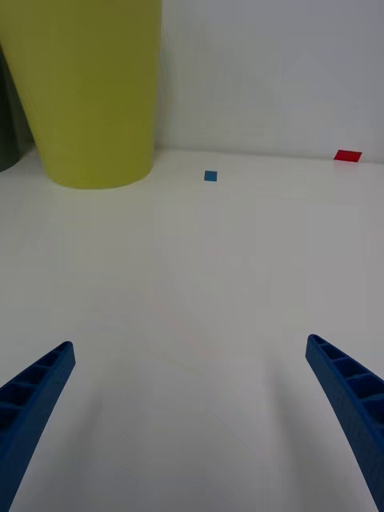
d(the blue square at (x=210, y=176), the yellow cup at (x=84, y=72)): 22.1 centimetres
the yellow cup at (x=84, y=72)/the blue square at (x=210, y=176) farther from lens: the blue square
